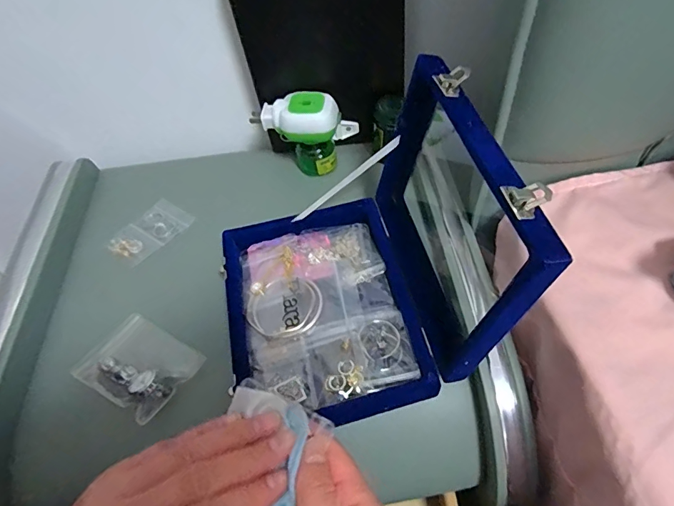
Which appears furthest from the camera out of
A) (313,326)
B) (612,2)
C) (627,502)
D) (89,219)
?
(89,219)

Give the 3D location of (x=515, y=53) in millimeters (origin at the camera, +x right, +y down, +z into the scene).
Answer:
(117, -131, 270)

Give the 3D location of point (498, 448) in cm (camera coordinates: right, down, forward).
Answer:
(12.9, 15.6, 32.7)

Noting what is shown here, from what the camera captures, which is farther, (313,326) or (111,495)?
(313,326)

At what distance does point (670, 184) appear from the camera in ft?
1.069

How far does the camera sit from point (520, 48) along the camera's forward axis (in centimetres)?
26.6

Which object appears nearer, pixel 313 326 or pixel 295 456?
pixel 295 456

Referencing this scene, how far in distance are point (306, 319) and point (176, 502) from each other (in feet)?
0.579

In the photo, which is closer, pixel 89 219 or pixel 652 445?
pixel 652 445

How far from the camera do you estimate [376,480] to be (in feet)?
1.318

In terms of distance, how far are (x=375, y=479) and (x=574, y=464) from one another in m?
0.191

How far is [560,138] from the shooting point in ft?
1.061

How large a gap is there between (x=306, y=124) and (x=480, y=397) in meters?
0.312

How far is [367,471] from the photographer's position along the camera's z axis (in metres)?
0.406

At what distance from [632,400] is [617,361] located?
0.97 inches

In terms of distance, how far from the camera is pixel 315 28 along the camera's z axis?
1.437 ft

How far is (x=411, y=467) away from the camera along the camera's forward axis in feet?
1.305

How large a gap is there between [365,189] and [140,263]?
9.60 inches

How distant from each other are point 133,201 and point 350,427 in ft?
1.124

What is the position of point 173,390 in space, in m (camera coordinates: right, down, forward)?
(-0.129, 0.111, 0.368)

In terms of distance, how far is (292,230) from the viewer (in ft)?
1.442

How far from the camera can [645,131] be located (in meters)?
0.310

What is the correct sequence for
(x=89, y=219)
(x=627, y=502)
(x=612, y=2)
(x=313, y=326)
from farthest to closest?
(x=89, y=219) > (x=313, y=326) > (x=612, y=2) > (x=627, y=502)
